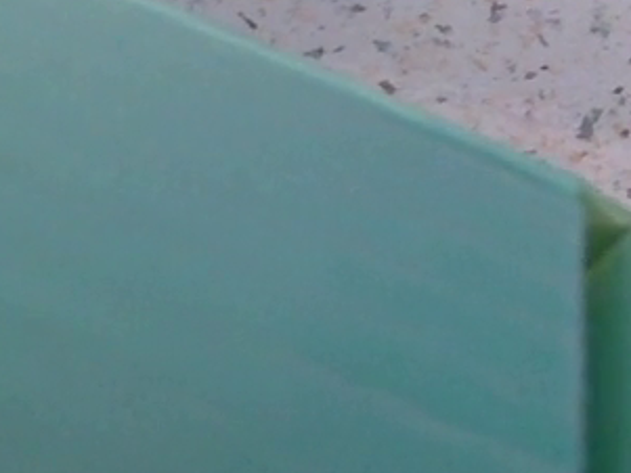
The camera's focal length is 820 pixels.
Compute the depth of pixel 552,93 in camera coordinates. (Unit: millimeters) Digits only.
144
How far is pixel 237,5 from me, looking through this camera in millimeters? Digits only.
143
Please report the distance between the lens and pixel 600,59. (Unit: millimeters) Digits only.
145
If I'm looking through this camera, how far away is pixel 246,15 in millimeters? Digits only.
143
Find the distance between pixel 290,13 and the camera. (Unit: millimeters) Digits only.
144
Please report the distance between the lens and pixel 625,57. (Unit: millimeters) Digits only.
145
need distance pixel 246,15 to pixel 552,93
(Unit: millimeters) Digits only.
55
